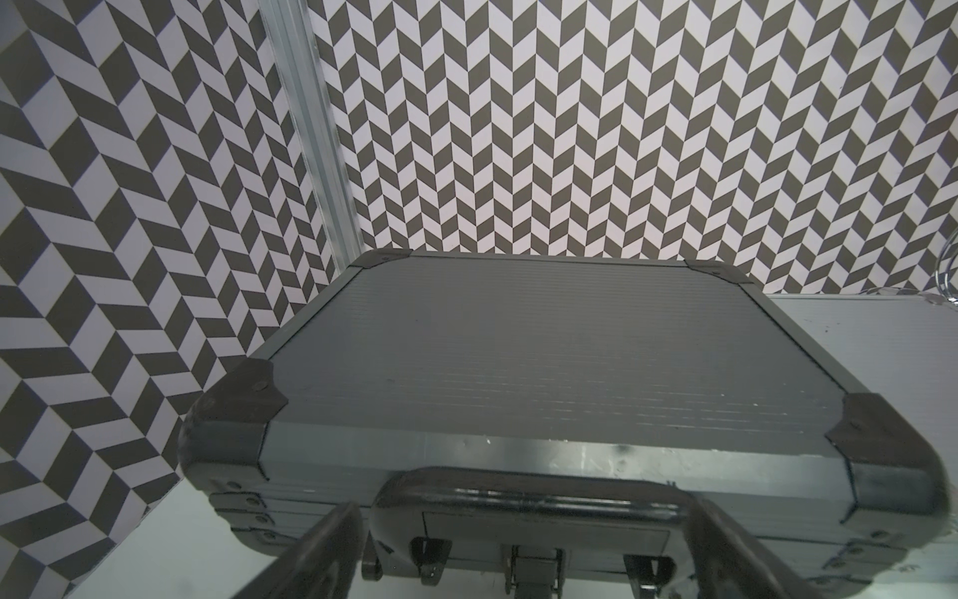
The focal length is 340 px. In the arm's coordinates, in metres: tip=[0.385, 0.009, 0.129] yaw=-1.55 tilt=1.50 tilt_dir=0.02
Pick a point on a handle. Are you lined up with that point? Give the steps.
Handle: pixel (529, 493)
Where the gripper would land if lowered straight down: (489, 522)
Gap right in the picture ~ 0.013 m
Gap up in the picture ~ 0.007 m
Picture right, in the arm's axes = (cos(yaw), sin(yaw)) = (cos(-1.55), sin(-1.55)) = (0.021, -1.000)
Picture up, in the arm's axes = (-sin(yaw), cos(yaw)) = (1.000, 0.021)
Move = gap right * picture right + gap up * picture up = 0.013 * (0.021, -1.000) + 0.007 * (1.000, 0.021) = (0.007, -0.013) m
New position = tip + move = (0.385, 0.009) + (0.007, -0.013) = (0.392, -0.004) m
Distance to move = sqrt(0.007**2 + (-0.013)**2) = 0.015 m
Lined up (within 0.02 m)? 0.015 < 0.02, so yes
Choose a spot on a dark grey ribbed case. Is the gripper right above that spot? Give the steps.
Dark grey ribbed case: pixel (545, 353)
Where the gripper would land if lowered straight down: (489, 522)
Gap right in the picture ~ 0.031 m
Gap up in the picture ~ 0.083 m
Picture right, in the arm's axes = (cos(yaw), sin(yaw)) = (cos(-1.55), sin(-1.55)) = (0.021, -1.000)
Picture up, in the arm's axes = (-sin(yaw), cos(yaw)) = (1.000, 0.021)
Move = gap right * picture right + gap up * picture up = 0.031 * (0.021, -1.000) + 0.083 * (1.000, 0.021) = (0.084, -0.029) m
New position = tip + move = (0.385, 0.009) + (0.084, -0.029) = (0.469, -0.020) m
Distance to move = sqrt(0.084**2 + (-0.029)**2) = 0.089 m
Lined up (within 0.02 m)? 0.089 >= 0.02, so no
